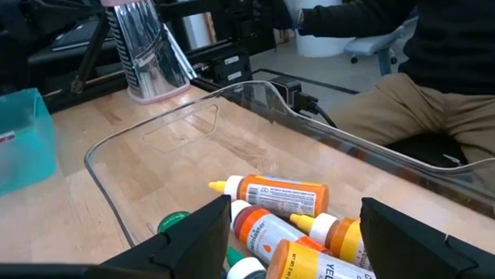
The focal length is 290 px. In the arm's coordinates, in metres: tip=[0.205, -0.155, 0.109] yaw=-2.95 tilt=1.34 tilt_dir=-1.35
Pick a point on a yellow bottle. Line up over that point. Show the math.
Yellow bottle: at (313, 276)
Where the gripper would land: below the picture
Error right in the picture ≈ 0.007 m
Error up in the picture ≈ 0.029 m
Picture right, in the arm's axes = (cos(yaw), sin(yaw)) = (cos(-2.95), sin(-2.95)) = (-0.982, -0.190)
Picture up, in the arm's axes = (-sin(yaw), cos(yaw)) = (0.190, -0.982)
Move = error right * picture right + error up * picture up = 0.007 * (-0.982, -0.190) + 0.029 * (0.190, -0.982) = (-0.001, -0.030) m
Target = tip + move = (0.205, -0.155) + (-0.001, -0.030) = (0.204, -0.185) m
Length of the move = sqrt((-0.001)^2 + (-0.030)^2) = 0.030 m
Lined up before moving (within 0.02 m)? 0.030 >= 0.02, so no
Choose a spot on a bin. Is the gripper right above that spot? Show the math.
Bin: at (158, 129)
Where the gripper would land: below the picture
Error right in the picture ≈ -0.216 m
Error up in the picture ≈ 0.355 m
Picture right, in the arm's axes = (cos(yaw), sin(yaw)) = (cos(-2.95), sin(-2.95)) = (-0.982, -0.190)
Picture up, in the arm's axes = (-sin(yaw), cos(yaw)) = (0.190, -0.982)
Move = error right * picture right + error up * picture up = -0.216 * (-0.982, -0.190) + 0.355 * (0.190, -0.982) = (0.280, -0.308) m
Target = tip + move = (0.205, -0.155) + (0.280, -0.308) = (0.485, -0.463) m
Length of the move = sqrt(0.280^2 + (-0.308)^2) = 0.416 m
Lined up (within 0.02 m)? 0.416 >= 0.02, so no
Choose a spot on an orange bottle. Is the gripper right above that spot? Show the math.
Orange bottle: at (278, 193)
Where the gripper would land: below the picture
Error right in the picture ≈ -0.014 m
Error up in the picture ≈ 0.125 m
Picture right, in the arm's axes = (cos(yaw), sin(yaw)) = (cos(-2.95), sin(-2.95)) = (-0.982, -0.190)
Picture up, in the arm's axes = (-sin(yaw), cos(yaw)) = (0.190, -0.982)
Move = error right * picture right + error up * picture up = -0.014 * (-0.982, -0.190) + 0.125 * (0.190, -0.982) = (0.037, -0.120) m
Target = tip + move = (0.205, -0.155) + (0.037, -0.120) = (0.242, -0.275) m
Length of the move = sqrt(0.037^2 + (-0.120)^2) = 0.126 m
Lined up (within 0.02 m)? 0.126 >= 0.02, so no
